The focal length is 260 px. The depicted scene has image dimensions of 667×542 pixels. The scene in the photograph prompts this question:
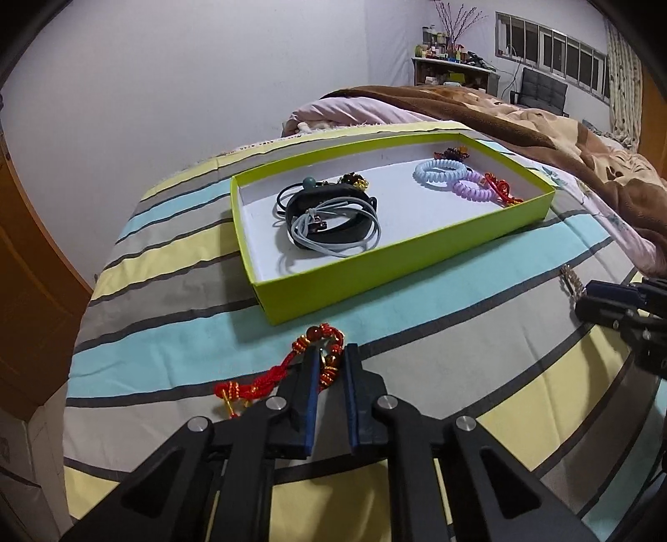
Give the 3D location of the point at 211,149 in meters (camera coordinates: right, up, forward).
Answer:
(-0.556, 0.645, 0.984)

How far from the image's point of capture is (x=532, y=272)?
0.146 metres

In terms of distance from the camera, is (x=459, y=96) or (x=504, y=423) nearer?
(x=504, y=423)

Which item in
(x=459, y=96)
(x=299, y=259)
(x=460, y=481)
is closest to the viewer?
(x=460, y=481)

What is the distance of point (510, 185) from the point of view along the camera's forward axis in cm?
21.6

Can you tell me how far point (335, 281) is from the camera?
13.0 cm

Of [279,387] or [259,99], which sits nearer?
[279,387]

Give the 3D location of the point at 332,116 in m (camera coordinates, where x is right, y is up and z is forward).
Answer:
(0.008, 0.428, 0.542)

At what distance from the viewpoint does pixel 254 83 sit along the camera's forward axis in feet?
3.011

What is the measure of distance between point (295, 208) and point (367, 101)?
1.734 feet

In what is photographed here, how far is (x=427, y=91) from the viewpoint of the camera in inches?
25.59

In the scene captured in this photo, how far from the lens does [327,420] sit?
106mm

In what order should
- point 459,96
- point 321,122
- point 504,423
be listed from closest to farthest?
point 504,423 < point 321,122 < point 459,96

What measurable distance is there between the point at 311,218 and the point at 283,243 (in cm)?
3.2

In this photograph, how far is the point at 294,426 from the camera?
0.238 feet

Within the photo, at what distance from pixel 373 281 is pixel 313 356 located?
56 millimetres

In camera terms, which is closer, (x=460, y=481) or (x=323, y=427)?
(x=460, y=481)

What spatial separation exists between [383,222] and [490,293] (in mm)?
94

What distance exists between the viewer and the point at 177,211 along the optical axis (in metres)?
0.246

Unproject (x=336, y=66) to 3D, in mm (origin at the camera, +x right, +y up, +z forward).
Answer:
(43, 1353, 1147)

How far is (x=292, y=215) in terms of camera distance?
0.176m

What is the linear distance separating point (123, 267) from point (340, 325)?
221 mm

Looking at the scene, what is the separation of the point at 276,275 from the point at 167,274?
0.319 ft
